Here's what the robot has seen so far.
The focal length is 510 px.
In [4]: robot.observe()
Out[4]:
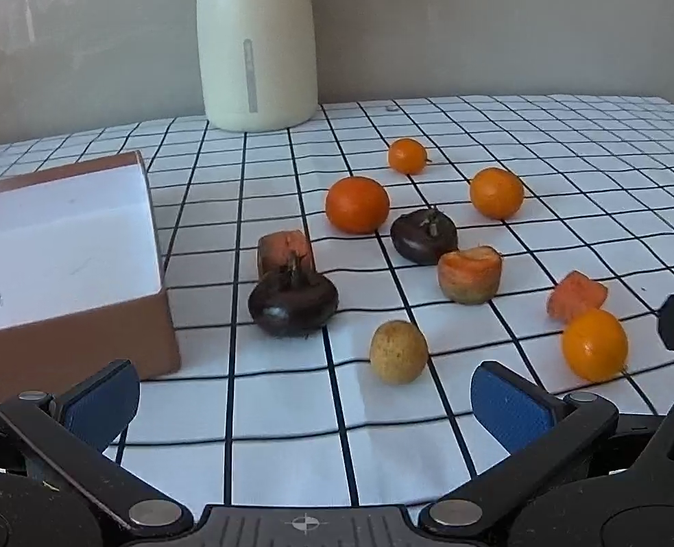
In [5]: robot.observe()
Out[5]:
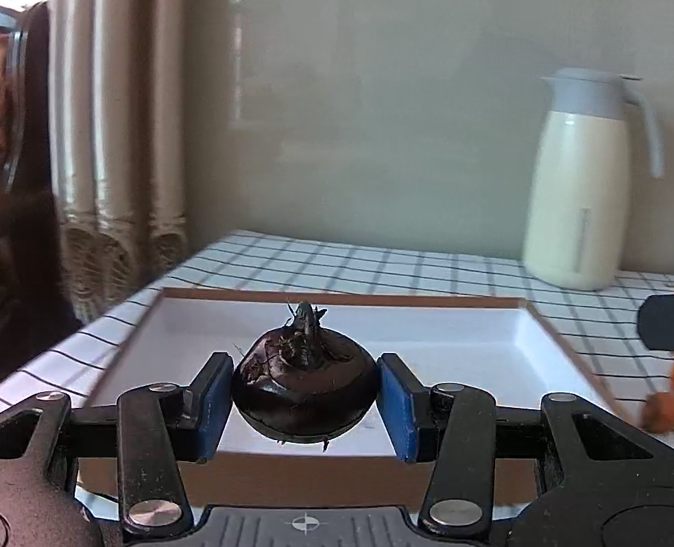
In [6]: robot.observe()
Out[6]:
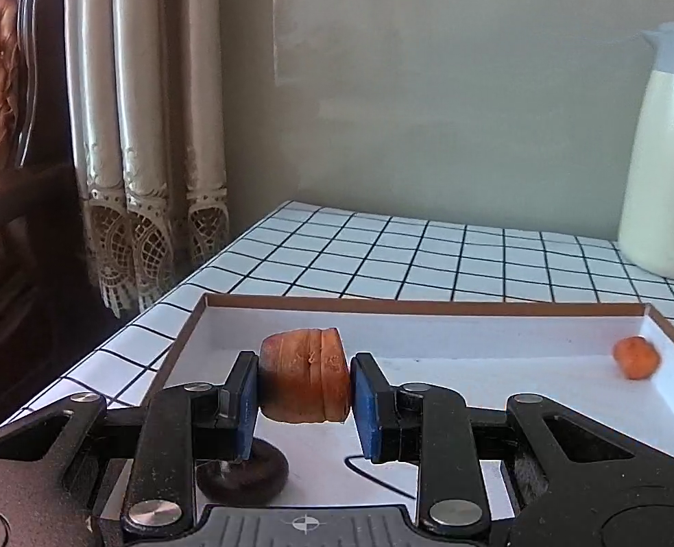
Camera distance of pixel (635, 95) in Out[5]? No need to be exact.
0.53 metres
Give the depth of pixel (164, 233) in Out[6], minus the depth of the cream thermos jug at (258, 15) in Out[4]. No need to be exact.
0.15 metres
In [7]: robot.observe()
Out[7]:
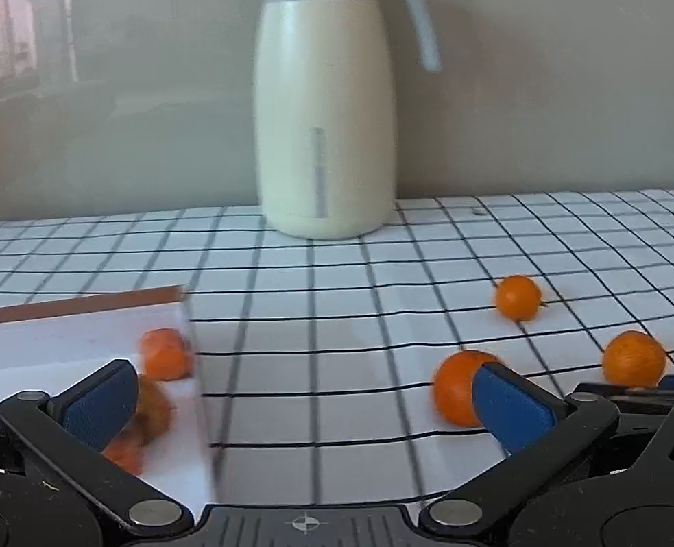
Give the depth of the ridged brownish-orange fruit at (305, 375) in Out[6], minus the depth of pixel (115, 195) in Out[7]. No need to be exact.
-0.42 metres
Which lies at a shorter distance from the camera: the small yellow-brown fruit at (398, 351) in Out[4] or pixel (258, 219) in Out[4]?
The small yellow-brown fruit at (398, 351) in Out[4]
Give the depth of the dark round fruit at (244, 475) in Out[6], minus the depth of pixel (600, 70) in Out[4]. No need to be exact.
-0.44 metres
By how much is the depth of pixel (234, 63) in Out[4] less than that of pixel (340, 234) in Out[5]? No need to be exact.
0.27 metres
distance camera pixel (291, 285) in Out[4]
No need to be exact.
0.25 metres
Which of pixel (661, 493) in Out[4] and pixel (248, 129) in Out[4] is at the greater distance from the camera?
Pixel (248, 129) in Out[4]
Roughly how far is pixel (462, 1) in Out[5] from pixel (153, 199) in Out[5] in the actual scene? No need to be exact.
0.54 metres
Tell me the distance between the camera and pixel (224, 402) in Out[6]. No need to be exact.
0.11 metres
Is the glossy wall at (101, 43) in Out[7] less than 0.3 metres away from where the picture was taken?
No
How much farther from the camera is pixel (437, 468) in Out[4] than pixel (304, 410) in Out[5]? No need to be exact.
0.06 metres
